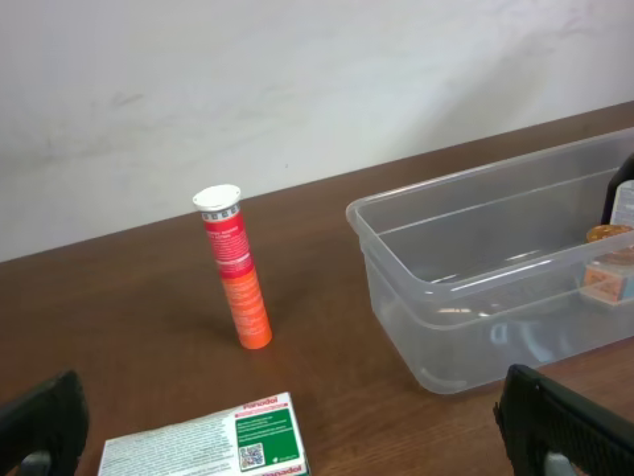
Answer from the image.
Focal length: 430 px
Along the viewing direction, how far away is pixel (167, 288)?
About 45.7 centimetres from the camera.
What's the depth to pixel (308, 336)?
I'd estimate 36.2 centimetres.
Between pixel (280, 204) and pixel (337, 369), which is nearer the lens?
Pixel (337, 369) is nearer the lens.
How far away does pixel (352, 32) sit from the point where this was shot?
Depth: 58.0 centimetres.
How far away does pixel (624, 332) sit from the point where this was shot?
It's about 30.5 centimetres away.
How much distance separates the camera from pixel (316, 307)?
I'd say 39.3 centimetres.
